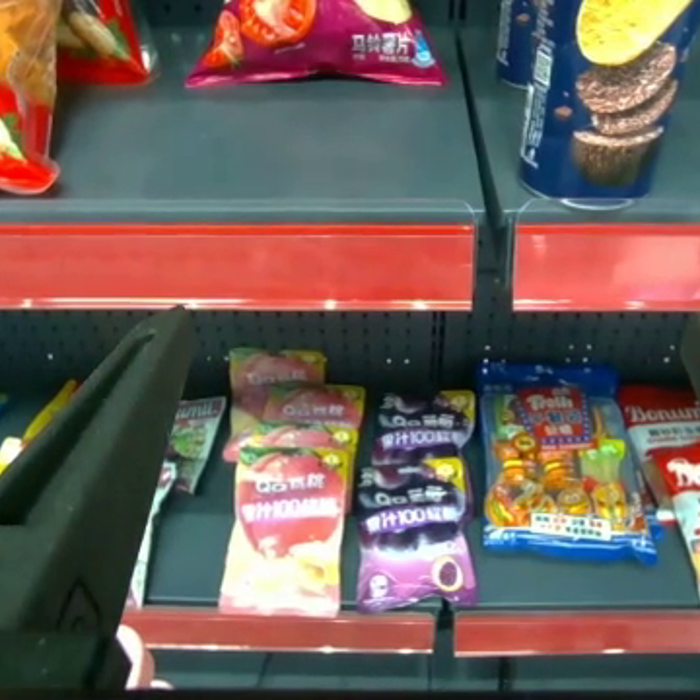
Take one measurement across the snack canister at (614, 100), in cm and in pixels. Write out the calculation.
True size ≈ 6.1 cm
Edges: (530, 90), (670, 107)
Apparent size = sqrt((670 - 530)^2 + (107 - 90)^2) = 141 px
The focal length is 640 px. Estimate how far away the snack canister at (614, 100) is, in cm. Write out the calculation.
Distance from the camera = focal length * true size / apparent size = 640 * 6.1 / 141 = 27.7 cm
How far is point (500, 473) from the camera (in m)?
0.630
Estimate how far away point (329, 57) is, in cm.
40.3
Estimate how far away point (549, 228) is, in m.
0.293
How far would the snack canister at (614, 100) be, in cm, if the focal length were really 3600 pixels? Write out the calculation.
Distance from the camera = focal length * true size / apparent size = 3600 * 6.1 / 141 = 155.7 cm
